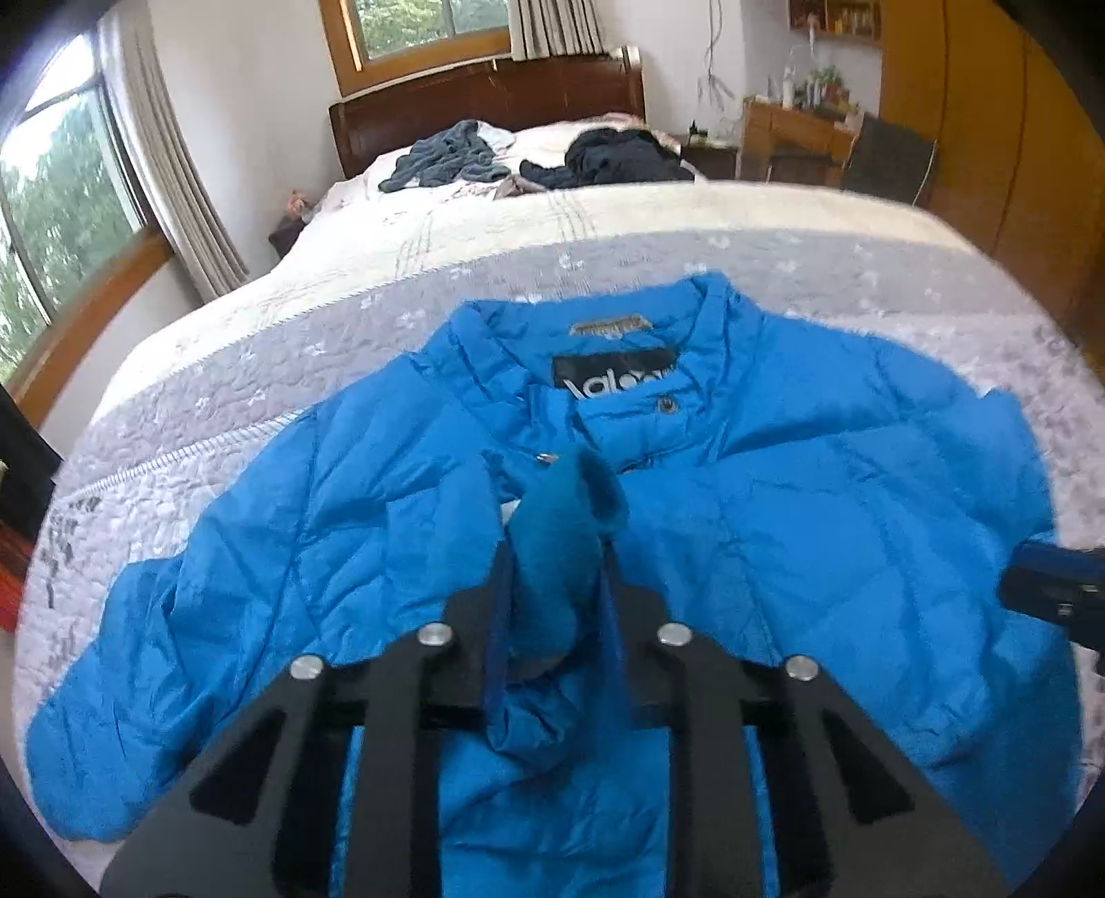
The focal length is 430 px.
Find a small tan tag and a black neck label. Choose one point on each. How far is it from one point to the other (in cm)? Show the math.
Small tan tag: pixel (612, 325), depth ≈ 24.2 cm
Black neck label: pixel (613, 377), depth ≈ 21.6 cm
Gap across the image ≈ 3.7 cm
Depth gap = 24.2 − 21.6 = 2.6 cm
Straight-line distance = √(gap across the image² + depth gap²) = √(3.7² + 2.6²) = 4.5 cm
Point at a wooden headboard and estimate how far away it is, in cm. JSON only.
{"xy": [484, 104], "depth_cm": 176.1}
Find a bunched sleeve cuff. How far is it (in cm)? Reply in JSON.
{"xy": [560, 532], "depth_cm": 11.7}
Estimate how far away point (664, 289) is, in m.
0.26
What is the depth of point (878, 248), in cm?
32.3
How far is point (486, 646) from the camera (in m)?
0.08
